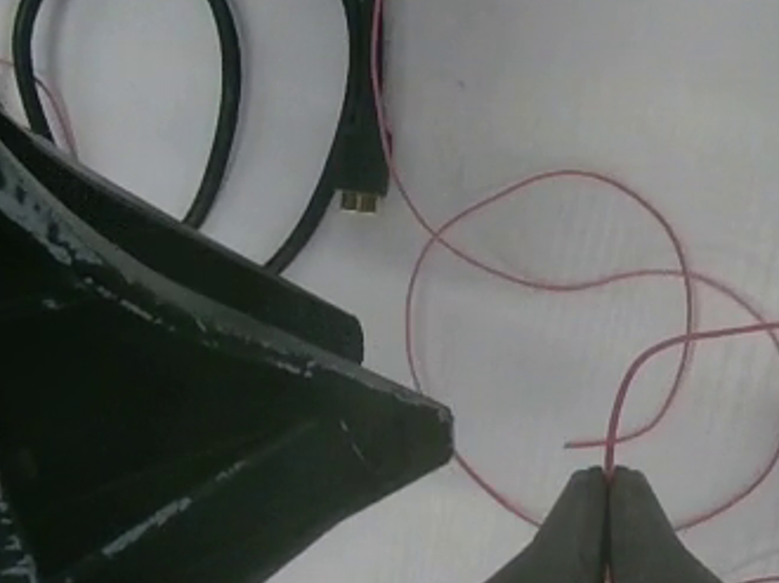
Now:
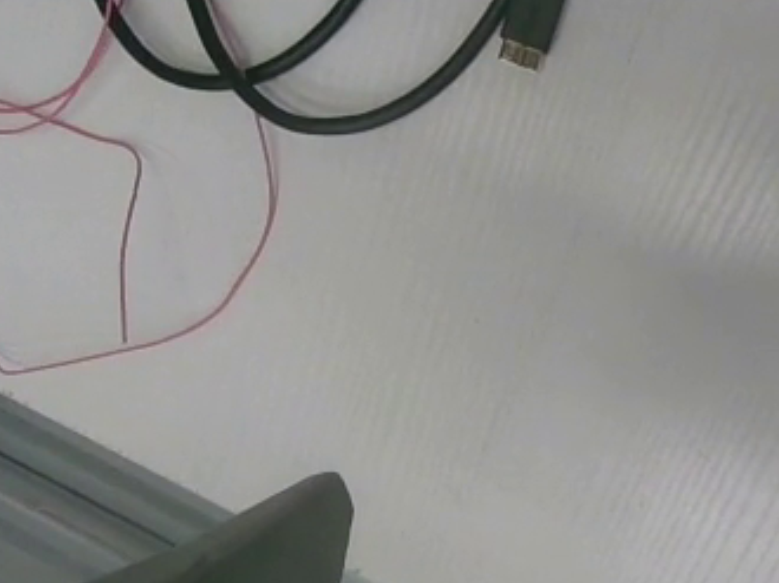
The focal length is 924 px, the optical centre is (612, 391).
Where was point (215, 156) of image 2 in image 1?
hidden
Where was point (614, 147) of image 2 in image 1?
[461, 267]
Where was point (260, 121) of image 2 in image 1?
hidden
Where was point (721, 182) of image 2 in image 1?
[566, 277]
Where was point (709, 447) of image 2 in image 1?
hidden
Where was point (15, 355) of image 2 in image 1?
out of view
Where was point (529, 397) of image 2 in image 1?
[430, 534]
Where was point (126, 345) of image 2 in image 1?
hidden
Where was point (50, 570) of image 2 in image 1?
out of view
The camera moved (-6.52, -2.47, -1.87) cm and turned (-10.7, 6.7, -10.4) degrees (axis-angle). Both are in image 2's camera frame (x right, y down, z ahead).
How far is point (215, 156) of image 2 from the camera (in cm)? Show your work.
In image 1: hidden, so can't triangulate
Depth ≈ 30.6 cm
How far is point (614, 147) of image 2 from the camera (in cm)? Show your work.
In image 1: (461, 267)
Lens distortion: small
Corrected for the turn = (461, 267) rotated by (10.7, -6.7, 10.4) degrees = (381, 42)
Parallax in x = 381 - 614 = -233 px
Pixels from centre = 381 - 612 = -231 px
Depth = (focal length * move right - pixels from centre * move ahead) / parallax = (924 * (-6.52) - (-231) * (-1.87)) / (-233) = (-6024.48 - 431.97) / (-233) = -6456.45 / (-233) = 27.7 cm
